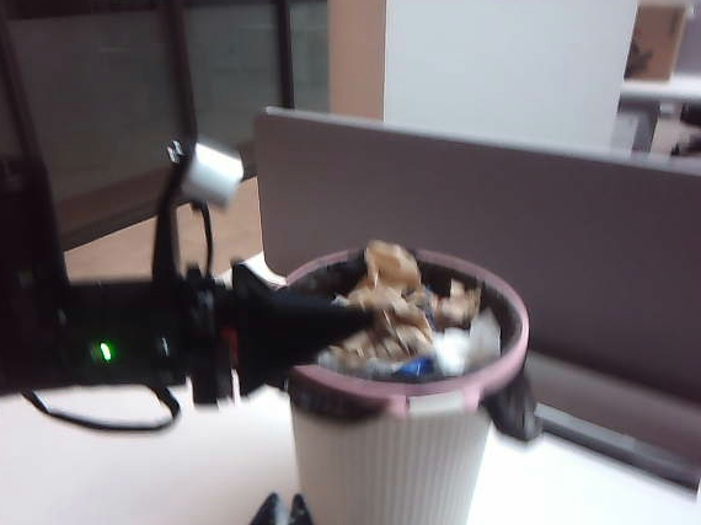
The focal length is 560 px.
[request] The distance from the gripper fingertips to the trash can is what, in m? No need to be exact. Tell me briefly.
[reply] Around 0.39m, I'd say.
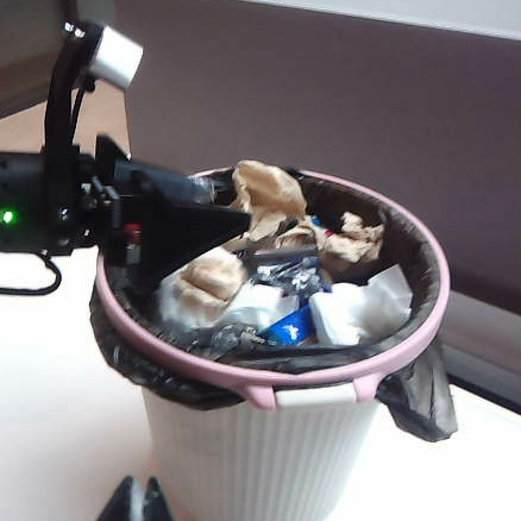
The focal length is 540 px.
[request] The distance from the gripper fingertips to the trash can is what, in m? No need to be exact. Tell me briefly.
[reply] Around 0.31m, I'd say.
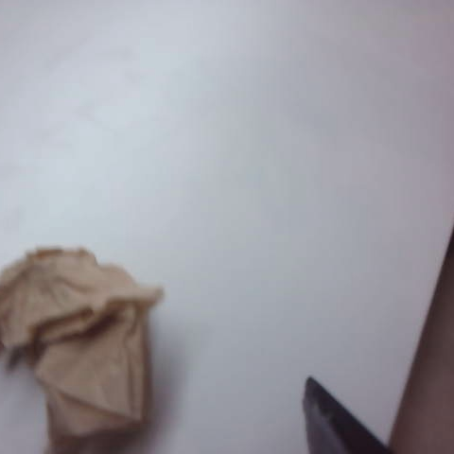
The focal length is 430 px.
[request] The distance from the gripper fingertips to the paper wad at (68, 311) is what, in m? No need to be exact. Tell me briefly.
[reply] Around 0.06m, I'd say.
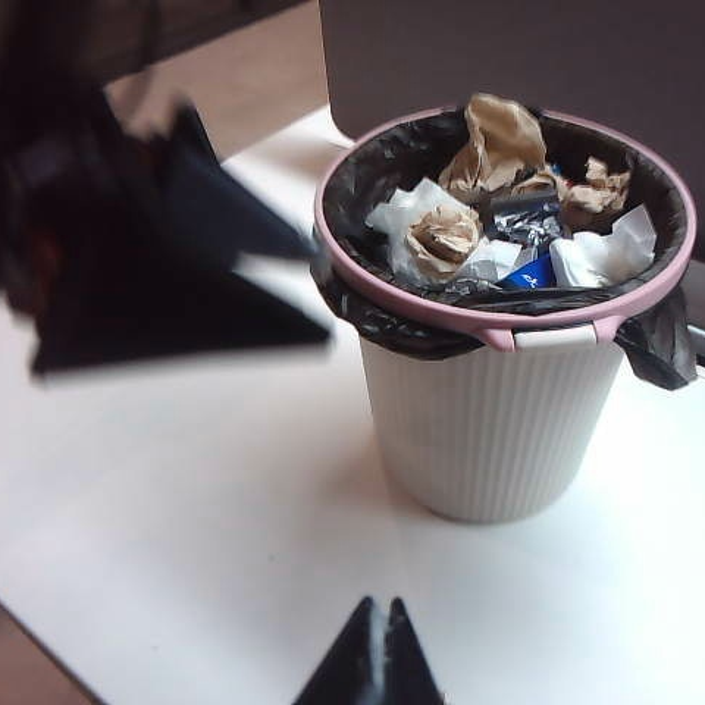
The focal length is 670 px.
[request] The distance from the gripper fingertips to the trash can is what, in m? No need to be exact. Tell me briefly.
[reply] Around 0.35m, I'd say.
